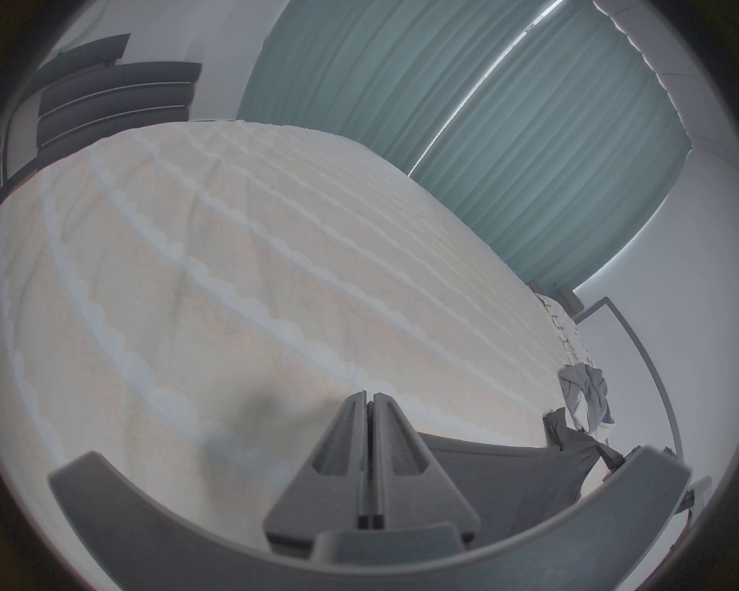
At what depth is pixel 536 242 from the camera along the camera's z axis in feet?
3.99

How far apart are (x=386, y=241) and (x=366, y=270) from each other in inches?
3.88

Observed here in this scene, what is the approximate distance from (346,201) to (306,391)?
0.979 feet

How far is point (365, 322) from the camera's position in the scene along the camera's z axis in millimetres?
179

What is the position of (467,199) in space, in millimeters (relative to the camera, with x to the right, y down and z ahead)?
(690, -674, 1228)

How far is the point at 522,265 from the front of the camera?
1.36 metres

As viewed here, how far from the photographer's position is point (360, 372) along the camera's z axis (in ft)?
0.48

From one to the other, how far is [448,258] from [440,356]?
0.28 m

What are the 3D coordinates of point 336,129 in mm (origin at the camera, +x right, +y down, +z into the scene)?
(-228, -1199, 1172)

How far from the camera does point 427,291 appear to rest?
27.6cm

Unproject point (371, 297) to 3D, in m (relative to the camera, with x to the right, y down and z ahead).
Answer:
(0.003, 0.002, 0.204)

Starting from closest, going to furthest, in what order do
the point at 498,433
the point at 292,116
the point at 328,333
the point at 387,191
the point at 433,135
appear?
1. the point at 328,333
2. the point at 498,433
3. the point at 387,191
4. the point at 433,135
5. the point at 292,116

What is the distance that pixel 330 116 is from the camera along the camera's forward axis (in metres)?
1.12

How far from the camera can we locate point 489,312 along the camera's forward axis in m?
0.38

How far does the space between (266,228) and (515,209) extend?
5.208ft

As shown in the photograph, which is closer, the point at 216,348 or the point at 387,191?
the point at 216,348

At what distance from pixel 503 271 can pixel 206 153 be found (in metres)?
1.09

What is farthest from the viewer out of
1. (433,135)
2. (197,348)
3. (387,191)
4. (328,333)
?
(433,135)

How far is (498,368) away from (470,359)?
82 millimetres

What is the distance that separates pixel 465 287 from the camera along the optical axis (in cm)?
37.6

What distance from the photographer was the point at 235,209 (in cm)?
17.2

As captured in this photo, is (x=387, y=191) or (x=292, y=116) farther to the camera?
(x=292, y=116)

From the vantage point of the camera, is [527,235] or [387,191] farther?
[527,235]
